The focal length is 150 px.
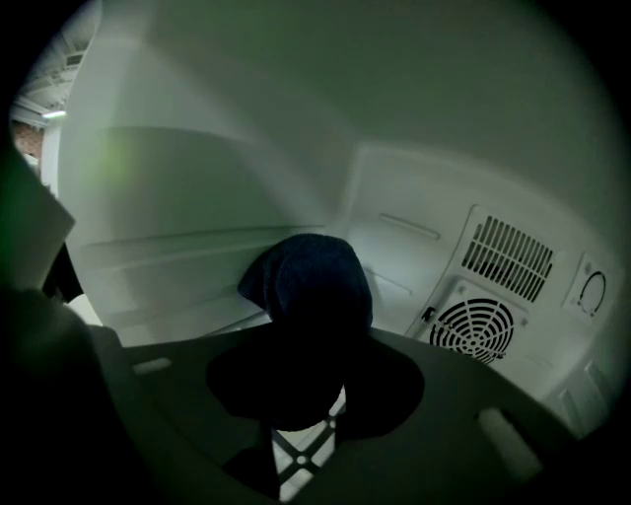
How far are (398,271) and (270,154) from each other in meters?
0.14

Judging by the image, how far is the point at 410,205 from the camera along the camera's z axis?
11.2 centimetres

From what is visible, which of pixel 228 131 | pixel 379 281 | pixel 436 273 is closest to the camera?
pixel 228 131

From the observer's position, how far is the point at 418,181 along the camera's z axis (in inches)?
4.03

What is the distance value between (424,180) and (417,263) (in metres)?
0.07

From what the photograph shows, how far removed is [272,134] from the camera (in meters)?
0.07

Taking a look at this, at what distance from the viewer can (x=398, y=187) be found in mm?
114

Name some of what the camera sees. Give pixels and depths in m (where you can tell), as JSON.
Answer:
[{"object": "slotted vent", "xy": [509, 256]}, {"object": "round fan grille", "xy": [473, 330]}, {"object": "bunched dark blue cloth", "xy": [311, 291], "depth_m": 0.090}]

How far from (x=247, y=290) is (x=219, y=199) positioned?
0.07 meters

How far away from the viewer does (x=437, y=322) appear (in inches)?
4.21

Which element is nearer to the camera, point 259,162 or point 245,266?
point 259,162

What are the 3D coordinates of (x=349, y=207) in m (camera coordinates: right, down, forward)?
(0.031, -0.043, 0.146)

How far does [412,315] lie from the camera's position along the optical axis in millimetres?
125

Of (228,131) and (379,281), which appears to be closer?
(228,131)

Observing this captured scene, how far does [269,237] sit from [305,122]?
0.08 m

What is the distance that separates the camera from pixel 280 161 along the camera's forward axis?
81 millimetres

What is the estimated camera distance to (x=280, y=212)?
0.10 m

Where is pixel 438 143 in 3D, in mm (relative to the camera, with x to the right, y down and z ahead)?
(91, -81, 80)
